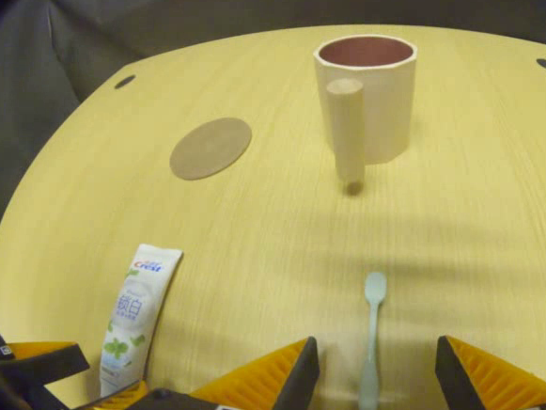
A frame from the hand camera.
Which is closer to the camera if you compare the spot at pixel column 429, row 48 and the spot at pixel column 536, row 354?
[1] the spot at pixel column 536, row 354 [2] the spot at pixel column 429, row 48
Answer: 1
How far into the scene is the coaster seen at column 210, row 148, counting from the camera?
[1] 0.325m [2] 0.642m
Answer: 1
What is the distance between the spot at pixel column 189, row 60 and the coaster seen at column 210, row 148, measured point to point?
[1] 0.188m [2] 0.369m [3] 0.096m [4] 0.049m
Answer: 2
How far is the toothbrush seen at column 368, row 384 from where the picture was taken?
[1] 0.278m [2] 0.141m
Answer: 2
